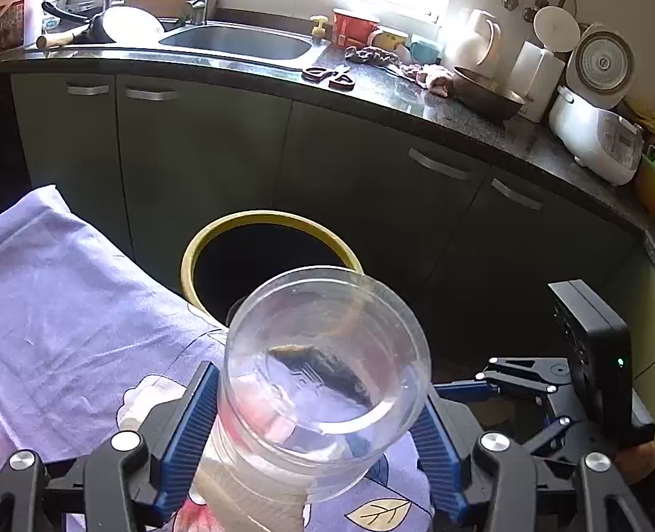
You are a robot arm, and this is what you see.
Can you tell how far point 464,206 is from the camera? It's about 74.6 centimeters away.
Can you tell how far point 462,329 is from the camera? It's about 102.2 centimeters away.
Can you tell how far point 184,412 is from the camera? It's about 8.6 centimeters away.
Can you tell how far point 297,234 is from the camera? It's about 54.7 centimeters away.
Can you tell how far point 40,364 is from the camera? It's about 24.9 centimeters away.
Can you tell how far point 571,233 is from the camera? It's about 72.9 centimeters away.
